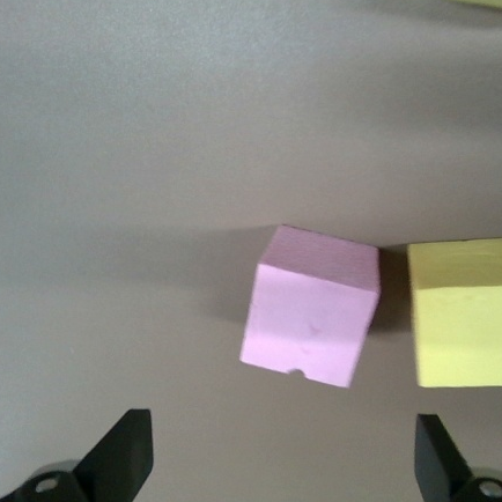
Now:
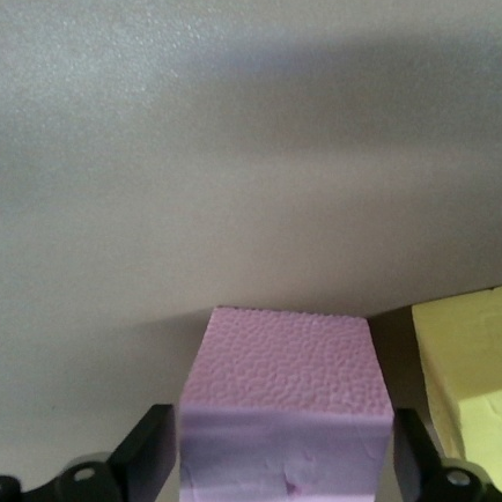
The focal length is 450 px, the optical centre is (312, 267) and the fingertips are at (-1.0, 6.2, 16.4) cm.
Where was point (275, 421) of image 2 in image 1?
[309, 284]
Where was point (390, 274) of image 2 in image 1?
[398, 222]
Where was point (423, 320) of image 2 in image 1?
[413, 252]
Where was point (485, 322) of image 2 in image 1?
[452, 257]
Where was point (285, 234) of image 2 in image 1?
[332, 183]
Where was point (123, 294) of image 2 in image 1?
[224, 207]
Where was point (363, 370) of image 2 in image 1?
[367, 271]
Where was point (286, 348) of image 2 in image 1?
[322, 252]
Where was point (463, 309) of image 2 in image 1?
[441, 249]
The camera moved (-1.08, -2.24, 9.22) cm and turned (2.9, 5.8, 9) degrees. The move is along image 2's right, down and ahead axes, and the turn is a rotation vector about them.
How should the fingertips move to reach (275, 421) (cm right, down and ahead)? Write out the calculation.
In image 1: (309, 284)
Lens distortion: small
Without the rotation = (309, 284) rotated by (-2.9, -5.8, -9) degrees = (268, 311)
Parallax in y = 311 − 421 = -110 px
Pixels from centre = 311 − 267 = 44 px
Depth = (focal length × move down − pixels from centre × move ahead) ÷ parallax = (450 × (-2.24) − 44 × 9.22) ÷ (-110) = (-1008 − 405.68) ÷ (-110) = -1413.68 ÷ (-110) = 12.9 cm
Right of the camera = (x − centre x) × depth ÷ focal length = (275 − 312) × 12.9 ÷ 450 = -1.1 cm
Down from the camera = (y − centre y) × depth ÷ focal length = (421 − 267) × 12.9 ÷ 450 = 4.4 cm
Offset = (right, down, depth) − fingertips = (-1.1, 4.4, 12.9) − (-1.0, 6.2, 16.4) = (-0.1, -1.8, -3.5) cm
Between the fingers? no
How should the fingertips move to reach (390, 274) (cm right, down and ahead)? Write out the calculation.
In image 1: (398, 222)
Lens distortion: small
Without the rotation = (398, 222) rotated by (-2.9, -5.8, -9) degrees = (345, 236)
Parallax in x = 345 − 390 = -45 px
Pixels from centre = 345 − 312 = 33 px
Depth = (focal length × move right − pixels from centre × move ahead) ÷ parallax = (450 × (-1.08) − 33 × 9.22) ÷ (-45) = (-486 − 304.26) ÷ (-45) = -790.26 ÷ (-45) = 17.6 cm
Right of the camera = (x − centre x) × depth ÷ focal length = (390 − 312) × 17.6 ÷ 450 = 3.1 cm
Down from the camera = (y − centre y) × depth ÷ focal length = (274 − 267) × 17.6 ÷ 450 = 0.3 cm
Offset = (right, down, depth) − fingertips = (3.1, 0.3, 17.6) − (-1.0, 6.2, 16.4) = (4.1, -5.9, 1.2) cm
Between the fingers? no
